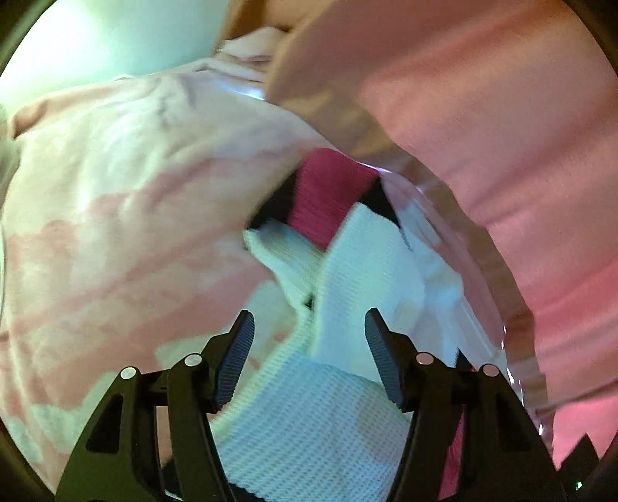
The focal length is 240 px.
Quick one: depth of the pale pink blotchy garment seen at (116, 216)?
5.8 in

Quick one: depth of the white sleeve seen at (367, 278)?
7.5 in

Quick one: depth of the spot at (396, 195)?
12.8 in

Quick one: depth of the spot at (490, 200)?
10.0 in

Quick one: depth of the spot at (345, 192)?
8.6 in

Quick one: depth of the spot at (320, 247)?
7.8 in

